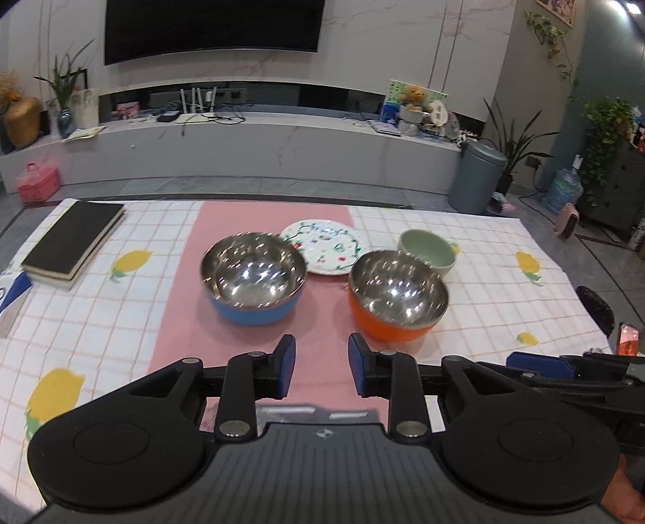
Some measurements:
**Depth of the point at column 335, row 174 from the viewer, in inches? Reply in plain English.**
Relative to the camera, the point at column 335, row 174 sits at a depth of 63.7 in.

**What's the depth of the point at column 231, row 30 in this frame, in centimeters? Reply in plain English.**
Along the camera's viewing axis, the point at column 231, row 30 is 112.7 cm out.

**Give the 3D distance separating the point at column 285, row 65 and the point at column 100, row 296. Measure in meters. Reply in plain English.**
From the point at column 285, row 65 to the point at column 100, row 296 it is 1.566 m.

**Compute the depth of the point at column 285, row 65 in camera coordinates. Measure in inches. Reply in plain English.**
From the lens, the point at column 285, row 65 is about 54.7 in away.

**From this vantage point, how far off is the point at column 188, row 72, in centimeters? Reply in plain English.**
The point at column 188, row 72 is at a depth of 131.8 cm.

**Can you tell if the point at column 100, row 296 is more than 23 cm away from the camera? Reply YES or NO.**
YES

